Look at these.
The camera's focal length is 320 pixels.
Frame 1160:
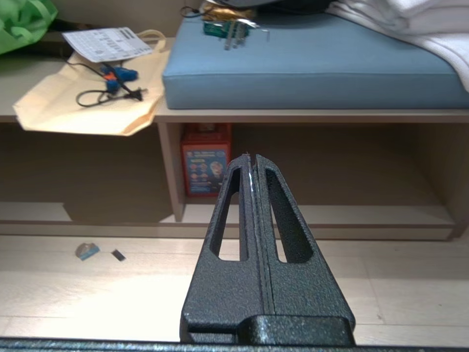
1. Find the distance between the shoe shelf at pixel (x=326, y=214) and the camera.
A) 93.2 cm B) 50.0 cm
A
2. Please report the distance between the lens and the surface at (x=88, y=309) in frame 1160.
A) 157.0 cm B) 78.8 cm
B
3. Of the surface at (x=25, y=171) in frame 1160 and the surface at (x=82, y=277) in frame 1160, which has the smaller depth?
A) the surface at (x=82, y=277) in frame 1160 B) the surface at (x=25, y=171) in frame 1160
A
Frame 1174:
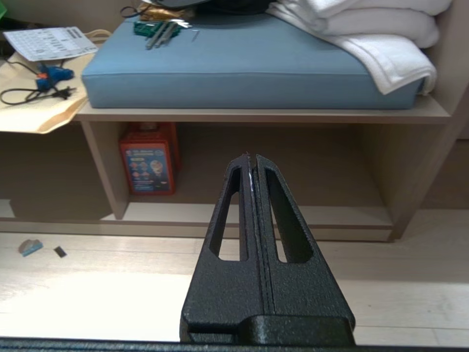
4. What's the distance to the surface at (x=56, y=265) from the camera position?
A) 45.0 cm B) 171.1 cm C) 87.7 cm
C
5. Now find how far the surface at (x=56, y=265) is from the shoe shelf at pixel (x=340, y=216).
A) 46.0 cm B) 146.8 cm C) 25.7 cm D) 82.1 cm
D
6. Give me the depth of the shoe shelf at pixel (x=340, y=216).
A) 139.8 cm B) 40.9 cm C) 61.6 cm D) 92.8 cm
D
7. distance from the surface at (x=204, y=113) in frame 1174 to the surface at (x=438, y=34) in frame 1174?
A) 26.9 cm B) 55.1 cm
B
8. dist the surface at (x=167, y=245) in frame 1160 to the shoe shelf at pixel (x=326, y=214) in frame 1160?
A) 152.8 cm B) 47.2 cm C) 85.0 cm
B
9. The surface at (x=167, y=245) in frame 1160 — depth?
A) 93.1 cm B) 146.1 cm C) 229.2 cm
A
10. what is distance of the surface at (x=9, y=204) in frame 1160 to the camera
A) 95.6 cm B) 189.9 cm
A
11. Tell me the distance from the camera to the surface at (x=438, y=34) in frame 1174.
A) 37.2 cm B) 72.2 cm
B
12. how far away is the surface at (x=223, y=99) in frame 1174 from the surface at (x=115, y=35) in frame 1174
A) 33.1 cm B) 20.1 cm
A
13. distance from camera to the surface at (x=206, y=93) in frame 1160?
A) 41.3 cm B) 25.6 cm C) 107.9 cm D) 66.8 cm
D
